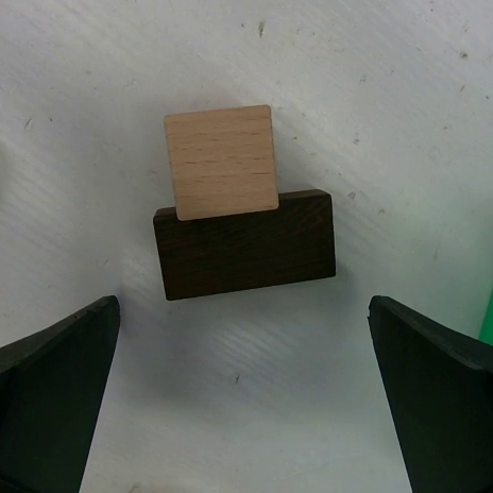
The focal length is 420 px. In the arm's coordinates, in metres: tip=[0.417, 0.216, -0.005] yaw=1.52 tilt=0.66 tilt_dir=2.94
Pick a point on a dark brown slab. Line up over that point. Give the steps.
Dark brown slab: pixel (253, 249)
Where the gripper would land: (246, 294)
Offset right in the picture ≈ 0.001 m
Offset up in the picture ≈ 0.017 m
Picture right, in the arm's axes = (cos(yaw), sin(yaw)) = (cos(1.52), sin(1.52)) = (0.051, 0.999)
Picture up, in the arm's axes = (-sin(yaw), cos(yaw)) = (-0.999, 0.051)
Move = offset right × picture right + offset up × picture up = 0.001 × (0.051, 0.999) + 0.017 × (-0.999, 0.051) = (-0.017, 0.002) m
Goal = tip + move = (0.417, 0.216) + (-0.017, 0.002) = (0.400, 0.218) m
Distance to move = √((-0.017)² + 0.002²) = 0.017 m
Lined up before moving (within 0.02 m)? 0.017 < 0.02, so yes
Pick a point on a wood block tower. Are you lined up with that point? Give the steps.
Wood block tower: pixel (237, 208)
Where the gripper would land: (246, 294)
Offset right in the picture ≈ -0.005 m
Offset up in the picture ≈ 0.034 m
Picture right, in the arm's axes = (cos(yaw), sin(yaw)) = (cos(1.52), sin(1.52)) = (0.051, 0.999)
Picture up, in the arm's axes = (-sin(yaw), cos(yaw)) = (-0.999, 0.051)
Move = offset right × picture right + offset up × picture up = -0.005 × (0.051, 0.999) + 0.034 × (-0.999, 0.051) = (-0.034, -0.003) m
Goal = tip + move = (0.417, 0.216) + (-0.034, -0.003) = (0.383, 0.213) m
Distance to move = √((-0.034)² + (-0.003)²) = 0.034 m
Lined up (within 0.02 m)? 0.034 ≥ 0.02, so no
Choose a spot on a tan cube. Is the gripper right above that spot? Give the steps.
Tan cube: pixel (221, 158)
Where the gripper would land: (246, 294)
Offset right in the picture ≈ -0.009 m
Offset up in the picture ≈ 0.048 m
Picture right, in the arm's axes = (cos(yaw), sin(yaw)) = (cos(1.52), sin(1.52)) = (0.051, 0.999)
Picture up, in the arm's axes = (-sin(yaw), cos(yaw)) = (-0.999, 0.051)
Move = offset right × picture right + offset up × picture up = -0.009 × (0.051, 0.999) + 0.048 × (-0.999, 0.051) = (-0.048, -0.007) m
Goal = tip + move = (0.417, 0.216) + (-0.048, -0.007) = (0.369, 0.209) m
Distance to move = √((-0.048)² + (-0.007)²) = 0.049 m
Lined up (within 0.02 m)? 0.049 ≥ 0.02, so no
